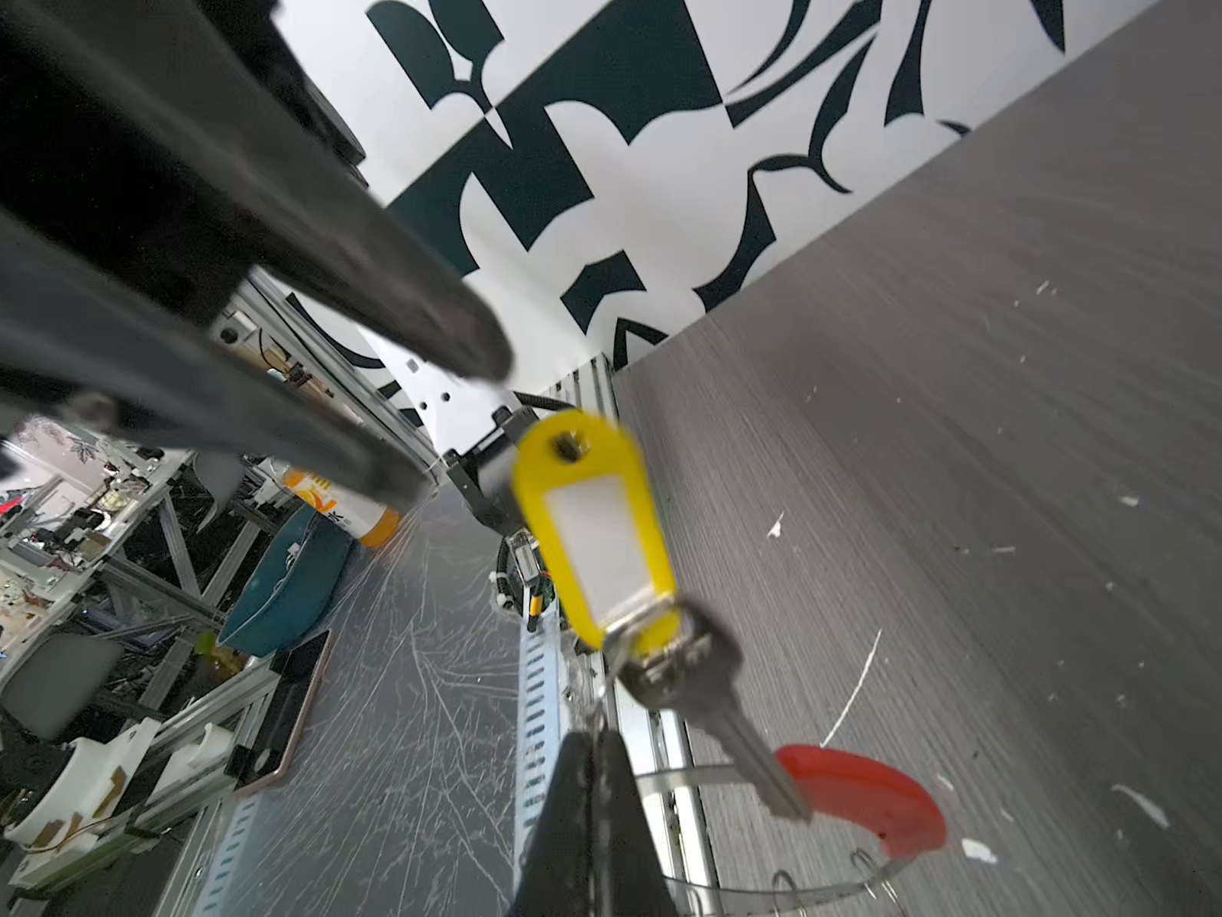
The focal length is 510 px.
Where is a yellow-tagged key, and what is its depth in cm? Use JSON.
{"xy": [581, 488], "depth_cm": 9.2}
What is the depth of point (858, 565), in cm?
31.6
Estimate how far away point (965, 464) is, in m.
0.317
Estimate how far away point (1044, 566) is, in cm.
26.1
